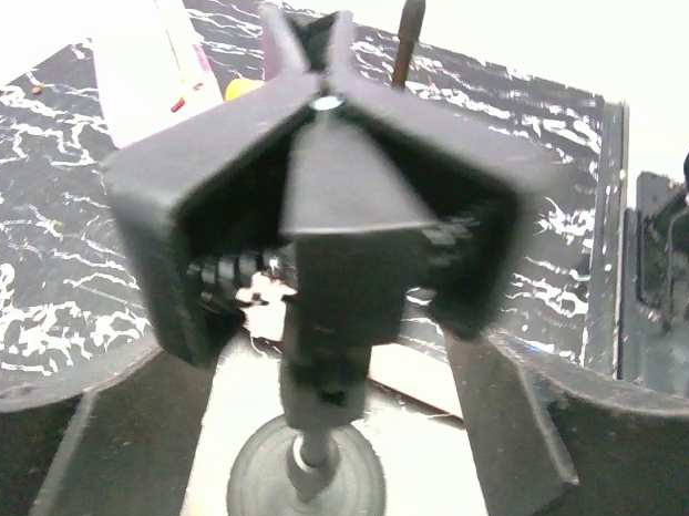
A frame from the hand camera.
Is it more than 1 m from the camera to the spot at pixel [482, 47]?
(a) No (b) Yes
a
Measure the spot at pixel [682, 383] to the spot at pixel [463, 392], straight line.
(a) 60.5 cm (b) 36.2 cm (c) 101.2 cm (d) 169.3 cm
b
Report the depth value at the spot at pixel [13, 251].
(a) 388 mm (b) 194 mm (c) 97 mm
a
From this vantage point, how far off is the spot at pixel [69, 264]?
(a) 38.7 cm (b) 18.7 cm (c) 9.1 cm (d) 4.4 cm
a
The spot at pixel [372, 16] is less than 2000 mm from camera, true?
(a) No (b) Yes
b
